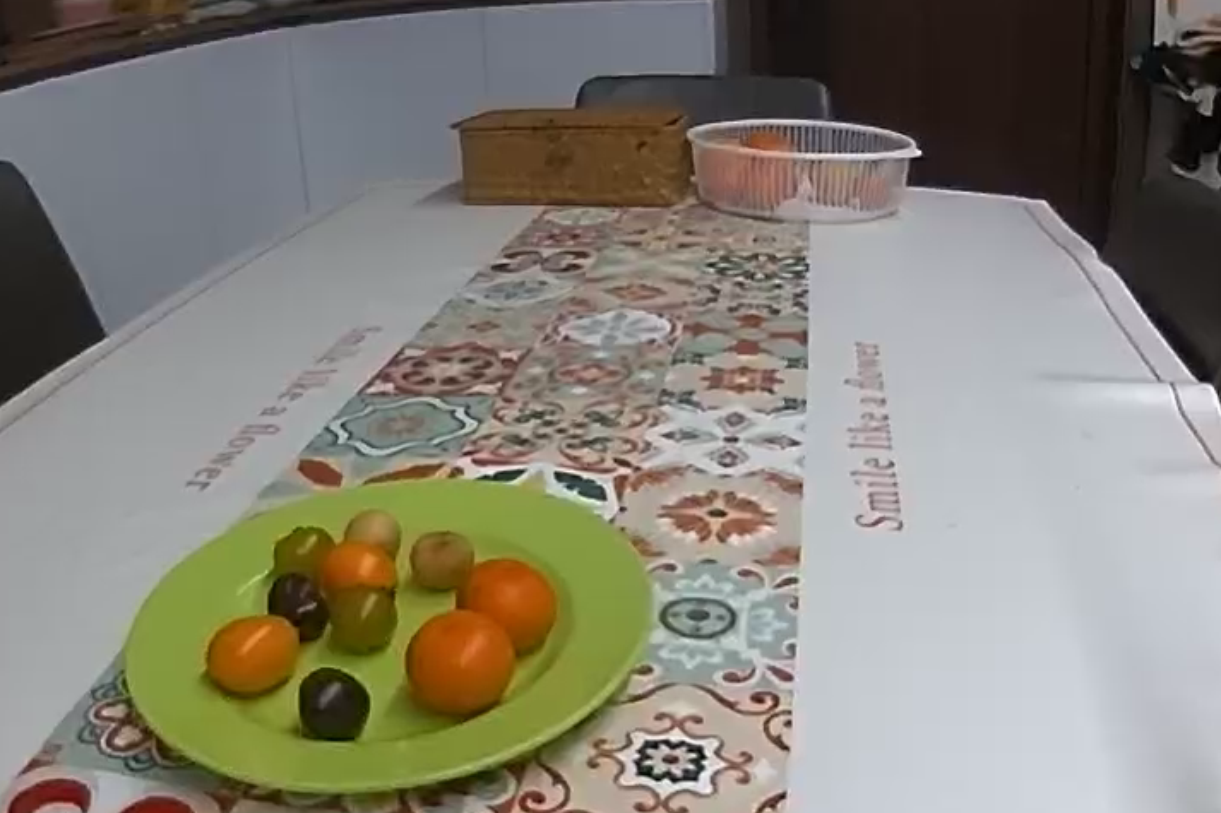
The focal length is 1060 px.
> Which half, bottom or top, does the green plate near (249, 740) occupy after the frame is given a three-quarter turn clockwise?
bottom
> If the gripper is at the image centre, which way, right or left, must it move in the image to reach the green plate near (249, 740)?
left
